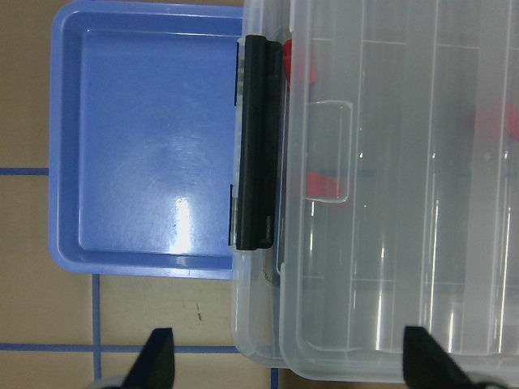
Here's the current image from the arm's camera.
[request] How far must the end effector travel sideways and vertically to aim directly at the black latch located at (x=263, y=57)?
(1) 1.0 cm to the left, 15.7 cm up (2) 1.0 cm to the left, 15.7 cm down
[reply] (1) 1.0 cm to the left, 15.7 cm up
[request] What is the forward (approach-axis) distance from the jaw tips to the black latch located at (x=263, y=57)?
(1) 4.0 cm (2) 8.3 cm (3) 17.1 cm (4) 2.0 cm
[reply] (3) 17.1 cm
